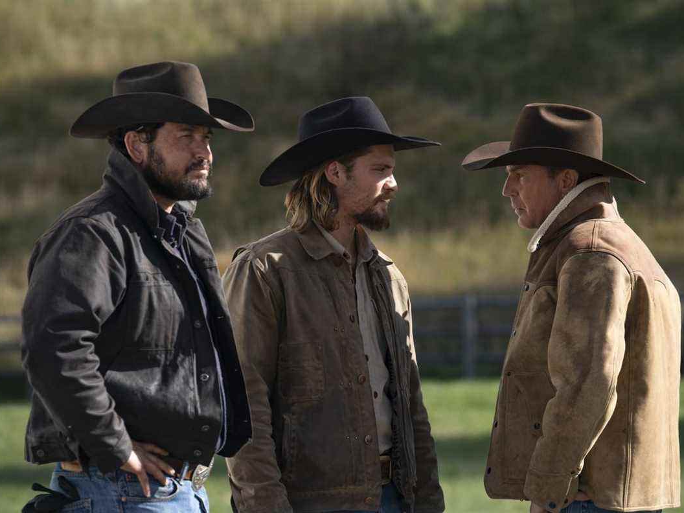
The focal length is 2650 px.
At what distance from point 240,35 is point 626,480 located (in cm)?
5834

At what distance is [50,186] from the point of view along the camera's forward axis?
172 feet

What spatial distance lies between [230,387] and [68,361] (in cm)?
104

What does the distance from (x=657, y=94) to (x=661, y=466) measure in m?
50.1

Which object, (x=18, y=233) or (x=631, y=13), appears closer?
(x=18, y=233)

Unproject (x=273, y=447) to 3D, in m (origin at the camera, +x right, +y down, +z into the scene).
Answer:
(-0.20, 0.57, 7.92)

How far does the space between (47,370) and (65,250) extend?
13.0 inches

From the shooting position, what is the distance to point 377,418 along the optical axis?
8.32 m

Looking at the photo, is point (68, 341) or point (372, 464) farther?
point (372, 464)

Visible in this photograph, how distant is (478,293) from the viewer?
43.0 meters

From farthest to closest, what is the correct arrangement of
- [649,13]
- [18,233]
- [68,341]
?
[649,13] > [18,233] > [68,341]

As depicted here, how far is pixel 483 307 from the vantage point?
1612 inches

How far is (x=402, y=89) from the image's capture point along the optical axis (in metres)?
59.0

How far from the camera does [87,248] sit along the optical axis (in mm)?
6626

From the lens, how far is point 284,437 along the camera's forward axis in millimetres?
8078

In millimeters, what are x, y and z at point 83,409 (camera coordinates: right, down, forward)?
(-628, 372, 6430)

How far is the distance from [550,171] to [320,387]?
0.97 metres

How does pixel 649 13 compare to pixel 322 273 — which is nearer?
pixel 322 273

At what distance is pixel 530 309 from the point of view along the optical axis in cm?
766

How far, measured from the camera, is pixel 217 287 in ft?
24.2

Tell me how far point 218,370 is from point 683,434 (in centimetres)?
1600

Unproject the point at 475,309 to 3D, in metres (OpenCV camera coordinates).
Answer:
(1.98, 0.78, 39.22)

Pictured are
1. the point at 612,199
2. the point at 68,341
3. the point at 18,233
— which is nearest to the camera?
the point at 68,341
